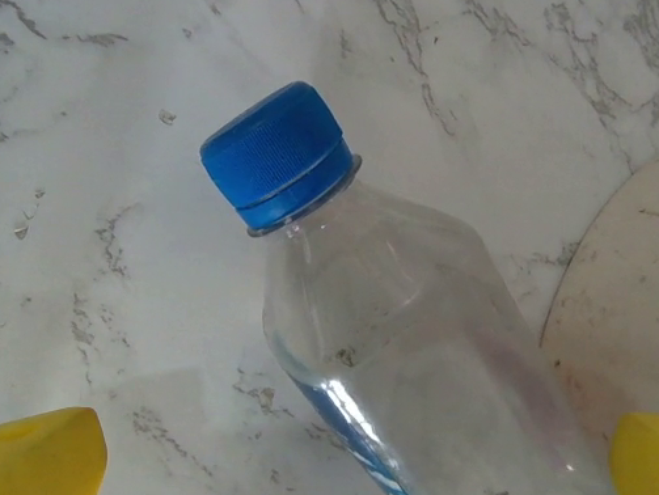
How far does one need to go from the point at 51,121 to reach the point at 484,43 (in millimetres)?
131

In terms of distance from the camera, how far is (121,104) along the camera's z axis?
0.130m

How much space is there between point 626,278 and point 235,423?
0.451 feet

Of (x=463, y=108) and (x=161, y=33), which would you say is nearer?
(x=161, y=33)

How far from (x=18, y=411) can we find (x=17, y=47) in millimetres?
87

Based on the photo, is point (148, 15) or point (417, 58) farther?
point (417, 58)

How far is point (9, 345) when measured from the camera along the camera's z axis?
0.128 meters

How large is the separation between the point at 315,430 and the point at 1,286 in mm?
96

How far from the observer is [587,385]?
173 mm

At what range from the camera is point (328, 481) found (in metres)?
0.169

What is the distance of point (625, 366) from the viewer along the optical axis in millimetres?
162

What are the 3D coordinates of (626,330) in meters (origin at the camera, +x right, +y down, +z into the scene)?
(0.098, 0.027, 0.165)

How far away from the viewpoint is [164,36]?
0.131 m

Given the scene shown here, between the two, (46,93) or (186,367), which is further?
(186,367)

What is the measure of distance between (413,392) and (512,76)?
0.118m

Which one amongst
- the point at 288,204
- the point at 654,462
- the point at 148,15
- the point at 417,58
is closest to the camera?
the point at 654,462

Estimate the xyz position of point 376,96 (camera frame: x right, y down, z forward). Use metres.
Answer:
(0.015, -0.046, 0.156)

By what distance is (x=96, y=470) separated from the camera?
0.313ft

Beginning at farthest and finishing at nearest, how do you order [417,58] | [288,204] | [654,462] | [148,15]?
1. [417,58]
2. [148,15]
3. [288,204]
4. [654,462]

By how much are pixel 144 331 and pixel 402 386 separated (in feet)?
0.232

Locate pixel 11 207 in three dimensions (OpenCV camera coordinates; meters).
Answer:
(-0.075, -0.009, 0.124)

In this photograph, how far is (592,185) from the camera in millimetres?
197

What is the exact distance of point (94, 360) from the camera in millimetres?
136
